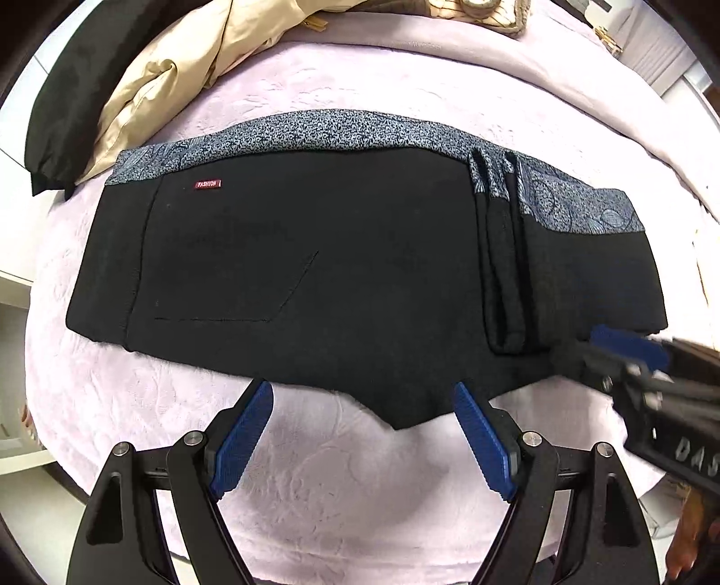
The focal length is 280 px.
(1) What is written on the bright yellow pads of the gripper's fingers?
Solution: The pads are blue, not yellow.
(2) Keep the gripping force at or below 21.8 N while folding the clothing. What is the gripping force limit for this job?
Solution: The gripping force limit is 21.8 N.
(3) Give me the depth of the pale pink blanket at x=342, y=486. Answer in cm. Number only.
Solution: 14.2
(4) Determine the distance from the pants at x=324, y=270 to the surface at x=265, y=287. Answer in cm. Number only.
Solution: 4.0
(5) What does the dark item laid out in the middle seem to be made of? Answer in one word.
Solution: Fabric
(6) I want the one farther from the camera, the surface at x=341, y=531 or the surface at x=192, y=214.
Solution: surface at x=192, y=214
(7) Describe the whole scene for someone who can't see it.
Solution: A dark piece of clothing with a patterned band along one edge lies partly folded on a pale pinkish cover. Gripper fingers reach in from the bottom, and another gripper is visible at the right. Shiny beige and dark cloth is bunched at the upper left.
